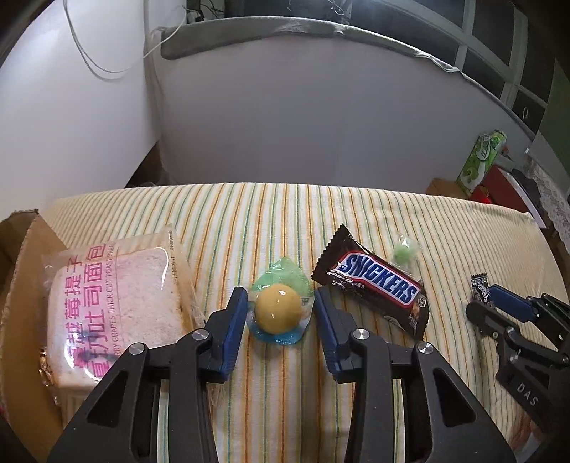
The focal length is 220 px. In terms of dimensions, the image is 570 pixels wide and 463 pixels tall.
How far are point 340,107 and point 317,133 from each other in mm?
103

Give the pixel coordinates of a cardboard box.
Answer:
(21, 271)

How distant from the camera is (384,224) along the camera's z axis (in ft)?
0.542

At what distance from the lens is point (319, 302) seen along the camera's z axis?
0.103m

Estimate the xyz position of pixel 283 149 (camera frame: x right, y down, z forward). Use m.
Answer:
(0.009, -0.254, 0.607)

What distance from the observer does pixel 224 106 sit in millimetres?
488

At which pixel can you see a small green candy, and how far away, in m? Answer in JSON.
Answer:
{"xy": [404, 254], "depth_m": 0.146}

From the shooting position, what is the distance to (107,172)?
1.060ft

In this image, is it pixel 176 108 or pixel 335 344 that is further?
pixel 176 108

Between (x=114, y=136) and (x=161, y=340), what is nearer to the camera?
(x=161, y=340)

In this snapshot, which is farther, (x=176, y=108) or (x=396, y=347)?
(x=176, y=108)

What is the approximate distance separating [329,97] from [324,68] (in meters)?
0.084

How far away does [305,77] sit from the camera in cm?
43.5

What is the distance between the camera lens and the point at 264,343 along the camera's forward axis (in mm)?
109

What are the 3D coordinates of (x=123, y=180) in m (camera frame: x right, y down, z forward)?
(-0.349, -0.125, 0.384)

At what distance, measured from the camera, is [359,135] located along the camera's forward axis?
56.7cm

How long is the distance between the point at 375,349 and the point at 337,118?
23.65 inches

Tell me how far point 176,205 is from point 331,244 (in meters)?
0.127

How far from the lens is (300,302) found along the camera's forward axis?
0.116 m
